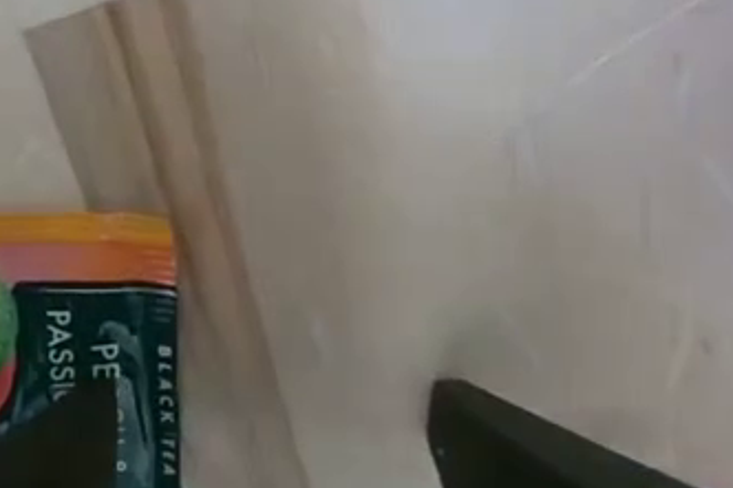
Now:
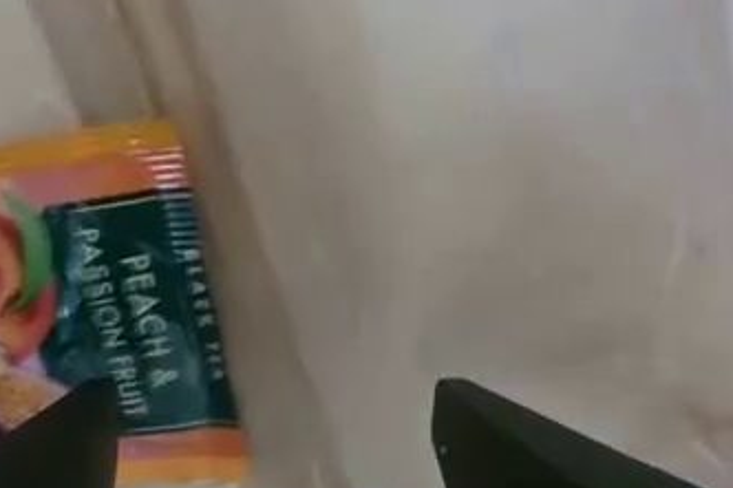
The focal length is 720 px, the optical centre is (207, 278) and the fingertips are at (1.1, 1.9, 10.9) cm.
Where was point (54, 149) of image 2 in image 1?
[33, 222]
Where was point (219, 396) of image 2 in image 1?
out of view
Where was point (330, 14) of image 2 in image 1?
[348, 91]
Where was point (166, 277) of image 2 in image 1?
[133, 369]
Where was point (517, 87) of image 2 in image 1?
[534, 176]
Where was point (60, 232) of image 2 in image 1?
[29, 311]
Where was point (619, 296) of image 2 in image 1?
[621, 390]
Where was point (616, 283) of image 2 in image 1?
[620, 377]
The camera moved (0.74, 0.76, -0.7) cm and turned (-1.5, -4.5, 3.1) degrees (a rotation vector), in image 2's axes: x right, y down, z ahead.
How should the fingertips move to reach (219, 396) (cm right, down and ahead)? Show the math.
Same point in image 1: out of view, so can't triangulate
Depth by eye: about 11.8 cm
Right of the camera = (x - centre x) * depth / focal length = (219 - 207) * 11.8 / 720 = 0.2 cm
Down from the camera = (y - centre y) * depth / focal length = (396 - 278) * 11.8 / 720 = 1.9 cm
Offset = (right, down, depth) - fingertips = (0.2, 1.9, 11.8) - (1.1, 1.9, 10.9) = (-0.9, 0.0, 0.9) cm
Between the fingers? maybe
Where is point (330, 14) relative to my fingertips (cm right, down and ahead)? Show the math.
Same point in image 1: (348, 91)
Lens distortion: small
With the camera's turn undone = (348, 91) rotated by (1.5, 4.5, -3.1) degrees = (398, 58)
Disparity in x = 398 - 330 = 68 px
Pixels from centre = 398 - 207 = 191 px
Depth = (focal length * move right - pixels from centre * move ahead) / disparity = (720 * 0.74 - 191 * (-0.7)) / 68 = (532.8 - (-133.7)) / 68 = 666.5 / 68 = 9.8 cm
Right of the camera = (x - centre x) * depth / focal length = (330 - 207) * 9.8 / 720 = 1.7 cm
Down from the camera = (y - centre y) * depth / focal length = (14 - 278) * 9.8 / 720 = -3.6 cm
Offset = (right, down, depth) - fingertips = (1.7, -3.6, 9.8) - (1.1, 1.9, 10.9) = (0.6, -5.5, -1.1) cm
Between the fingers? no
